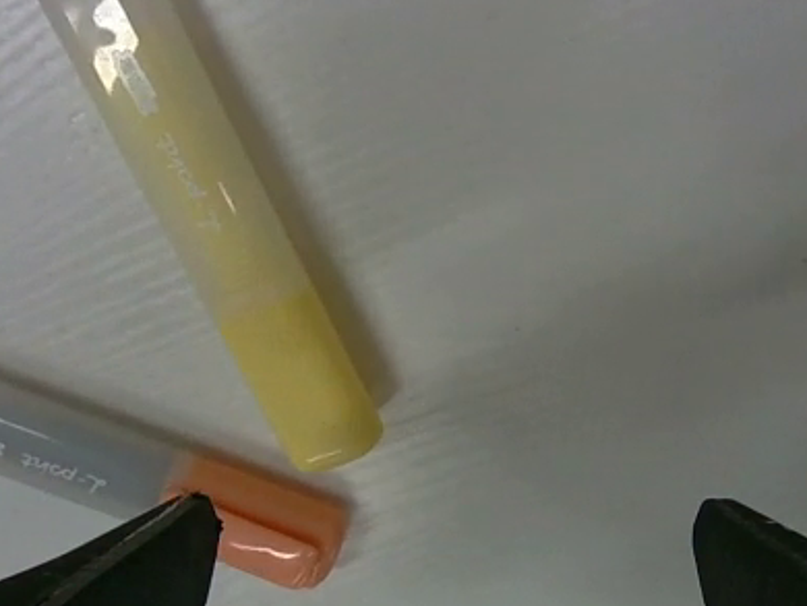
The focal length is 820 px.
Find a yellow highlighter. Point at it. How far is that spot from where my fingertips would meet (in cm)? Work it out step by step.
Where the fingertips would meet: at (450, 516), depth ~ 14.9 cm
Yellow highlighter: at (106, 1), depth ~ 15.9 cm
Forward = object depth - fingertip depth = 15.9 - 14.9 = 1.0 cm
Right of the fingertips ~ -6.8 cm
Down from the fingertips ~ -10.0 cm
Total distance = sqrt(forward**2 + right**2 + down**2) = sqrt(1.0**2 + (-6.8)**2 + (-10.0)**2) = 12.1 cm
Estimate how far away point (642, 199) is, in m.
0.175
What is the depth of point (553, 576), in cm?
21.7
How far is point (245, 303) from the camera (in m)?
0.173
